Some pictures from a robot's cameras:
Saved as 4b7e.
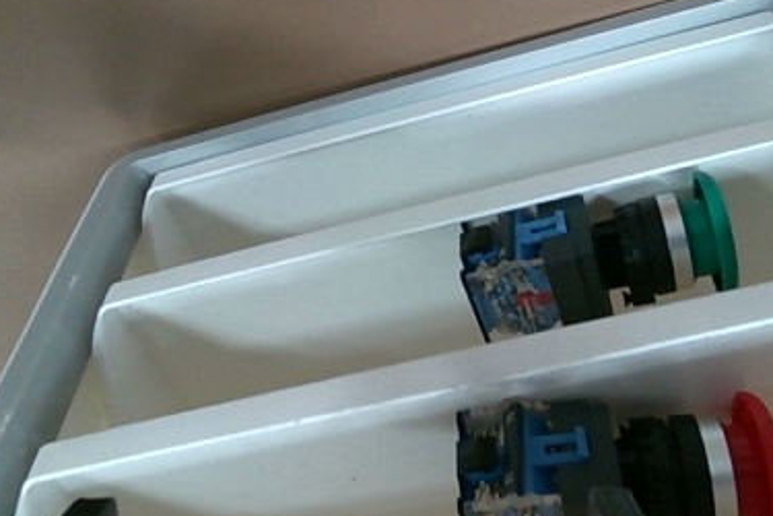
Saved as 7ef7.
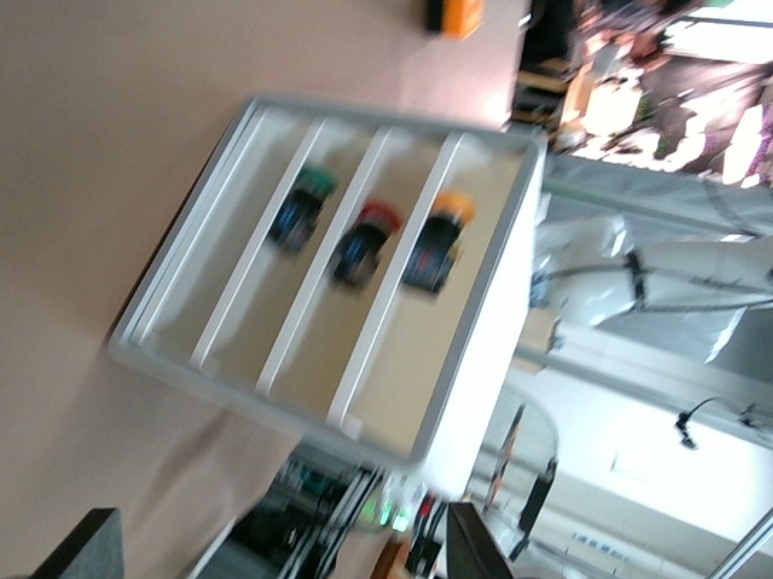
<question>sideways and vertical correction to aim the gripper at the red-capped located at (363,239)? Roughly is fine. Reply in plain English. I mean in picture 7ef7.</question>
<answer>That's 2 in to the right and 4 in up.</answer>
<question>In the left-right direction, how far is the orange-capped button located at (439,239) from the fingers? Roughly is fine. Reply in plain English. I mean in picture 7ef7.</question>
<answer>Estimate: 4 in to the right.</answer>
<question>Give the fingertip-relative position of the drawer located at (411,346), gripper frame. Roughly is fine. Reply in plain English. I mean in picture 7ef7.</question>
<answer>The move is 3 in to the right, 1 in up and 10 in forward.</answer>
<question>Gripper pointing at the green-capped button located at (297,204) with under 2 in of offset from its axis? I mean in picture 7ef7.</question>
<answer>nope</answer>
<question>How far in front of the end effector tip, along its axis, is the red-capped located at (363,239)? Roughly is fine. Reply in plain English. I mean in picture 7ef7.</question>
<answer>About 12 in along the axis.</answer>
